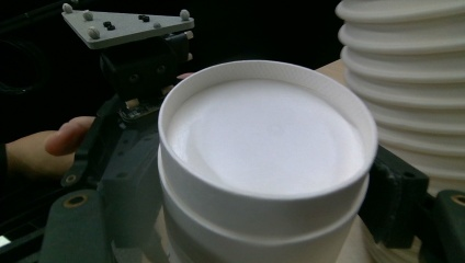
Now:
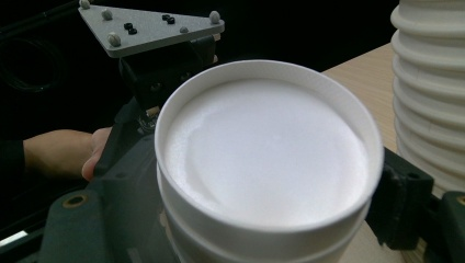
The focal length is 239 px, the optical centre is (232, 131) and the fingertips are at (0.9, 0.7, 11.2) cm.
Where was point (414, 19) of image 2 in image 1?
[357, 9]
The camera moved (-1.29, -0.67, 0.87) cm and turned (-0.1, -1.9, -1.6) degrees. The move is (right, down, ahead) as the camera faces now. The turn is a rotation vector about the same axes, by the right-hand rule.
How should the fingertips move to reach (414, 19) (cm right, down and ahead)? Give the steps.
Same point in image 1: (357, 9)
Lens distortion: small
Corrected for the turn = (357, 9) rotated by (0.1, 1.9, 1.6) degrees = (371, 10)
Disparity in x = 371 - 414 = -43 px
Pixels from centre = 371 - 232 = 139 px
Depth = (focal length * move right - pixels from centre * move ahead) / disparity = (239 * (-1.29) - 139 * 0.87) / (-43) = (-308.31 - 120.93) / (-43) = -429.24 / (-43) = 10.0 cm
Right of the camera = (x - centre x) * depth / focal length = (414 - 232) * 10.0 / 239 = 7.6 cm
Down from the camera = (y - centre y) * depth / focal length = (19 - 131) * 10.0 / 239 = -4.7 cm
Offset = (right, down, depth) - fingertips = (7.6, -4.7, 10.0) - (0.9, 0.7, 11.2) = (6.7, -5.4, -1.2) cm
Between the fingers? no
